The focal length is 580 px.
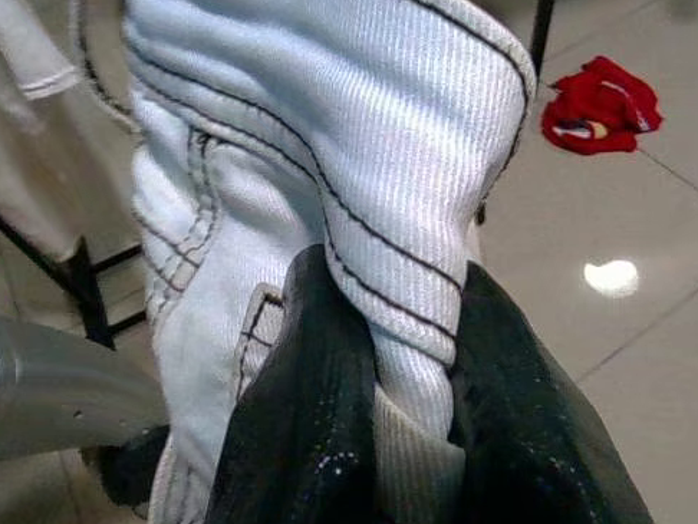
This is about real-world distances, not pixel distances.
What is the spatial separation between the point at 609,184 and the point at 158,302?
1016mm

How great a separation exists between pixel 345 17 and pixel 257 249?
0.180 feet

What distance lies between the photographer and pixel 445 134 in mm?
65

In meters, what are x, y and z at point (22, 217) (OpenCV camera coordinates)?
(-0.454, -0.062, 0.801)

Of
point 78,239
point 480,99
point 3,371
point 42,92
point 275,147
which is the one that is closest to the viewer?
point 480,99

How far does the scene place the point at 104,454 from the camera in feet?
1.655

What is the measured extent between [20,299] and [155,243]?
1103 millimetres

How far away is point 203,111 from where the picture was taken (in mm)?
119

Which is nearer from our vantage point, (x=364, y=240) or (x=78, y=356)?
(x=364, y=240)

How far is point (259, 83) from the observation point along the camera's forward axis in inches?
3.76

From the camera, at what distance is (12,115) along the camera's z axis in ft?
2.293

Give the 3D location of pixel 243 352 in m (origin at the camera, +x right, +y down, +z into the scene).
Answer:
(-0.020, 0.017, 0.113)

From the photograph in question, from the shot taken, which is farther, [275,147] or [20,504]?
[20,504]

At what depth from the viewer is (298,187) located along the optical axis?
3.95 inches

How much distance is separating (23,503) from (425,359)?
1.060 meters

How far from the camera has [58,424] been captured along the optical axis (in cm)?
43.4

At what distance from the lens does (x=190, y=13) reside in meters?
0.106

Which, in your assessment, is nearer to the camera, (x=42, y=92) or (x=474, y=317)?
(x=474, y=317)

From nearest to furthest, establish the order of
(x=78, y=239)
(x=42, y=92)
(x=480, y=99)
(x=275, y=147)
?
(x=480, y=99), (x=275, y=147), (x=42, y=92), (x=78, y=239)

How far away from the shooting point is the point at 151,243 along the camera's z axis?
0.141 meters

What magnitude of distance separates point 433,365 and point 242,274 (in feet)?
0.203

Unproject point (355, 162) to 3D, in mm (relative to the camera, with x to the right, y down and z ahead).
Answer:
(1, -12, 69)

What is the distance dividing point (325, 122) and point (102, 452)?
0.509m
